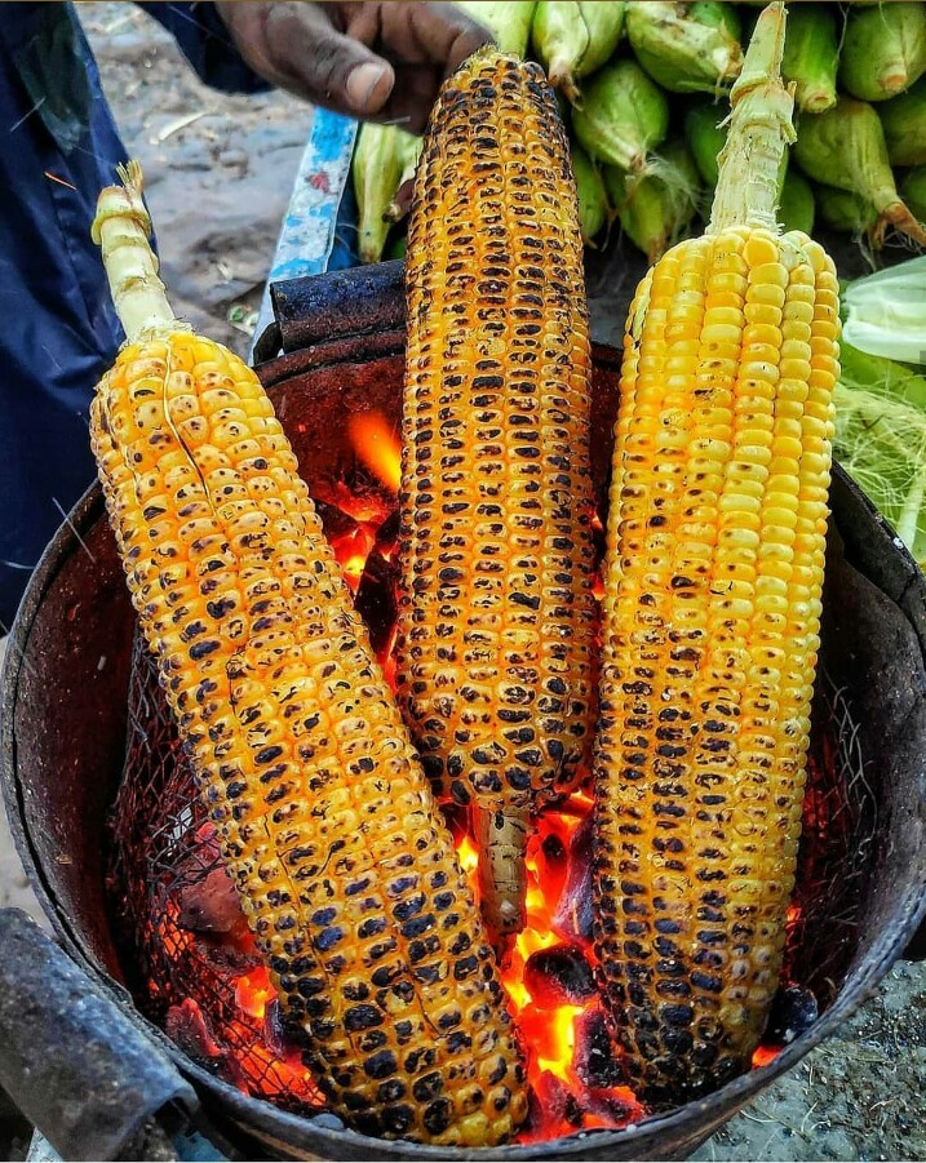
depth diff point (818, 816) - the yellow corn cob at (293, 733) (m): 0.07
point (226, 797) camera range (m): 0.35
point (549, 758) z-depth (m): 0.37
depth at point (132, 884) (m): 0.41
